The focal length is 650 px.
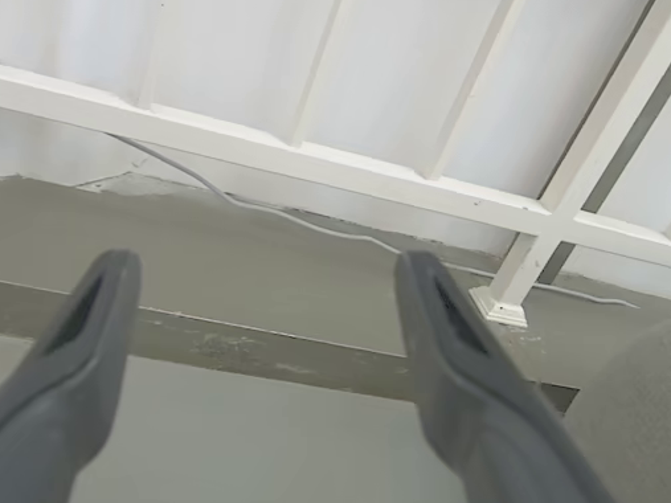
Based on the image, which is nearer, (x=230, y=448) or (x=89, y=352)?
(x=89, y=352)

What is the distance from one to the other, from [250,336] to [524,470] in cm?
70.2

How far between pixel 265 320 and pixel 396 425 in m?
0.207

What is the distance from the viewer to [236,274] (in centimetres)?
83.8

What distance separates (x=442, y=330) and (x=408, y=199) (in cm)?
76.3

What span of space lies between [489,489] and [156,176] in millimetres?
958

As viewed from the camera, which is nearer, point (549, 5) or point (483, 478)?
point (483, 478)

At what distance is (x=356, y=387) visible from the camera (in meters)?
0.831

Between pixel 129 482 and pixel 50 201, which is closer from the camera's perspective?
pixel 129 482

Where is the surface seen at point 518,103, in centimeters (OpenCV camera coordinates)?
(29.3, -24.1, 109.4)

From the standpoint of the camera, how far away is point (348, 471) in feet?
2.374

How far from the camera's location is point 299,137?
77.8 cm

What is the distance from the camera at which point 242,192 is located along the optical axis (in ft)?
3.332

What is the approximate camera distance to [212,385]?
75.0 centimetres

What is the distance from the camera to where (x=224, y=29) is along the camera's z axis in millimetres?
931

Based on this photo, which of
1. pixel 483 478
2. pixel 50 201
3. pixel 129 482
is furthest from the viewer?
pixel 50 201

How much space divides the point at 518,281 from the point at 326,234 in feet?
0.936

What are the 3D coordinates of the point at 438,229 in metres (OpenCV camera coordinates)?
(0.169, -0.037, 1.112)

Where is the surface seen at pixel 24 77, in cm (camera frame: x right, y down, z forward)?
(-35.1, -19.8, 69.0)

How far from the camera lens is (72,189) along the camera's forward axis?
870 mm

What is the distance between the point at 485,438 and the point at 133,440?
0.634 m

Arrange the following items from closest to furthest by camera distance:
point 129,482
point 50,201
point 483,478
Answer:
1. point 483,478
2. point 129,482
3. point 50,201

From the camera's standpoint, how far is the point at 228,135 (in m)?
0.755
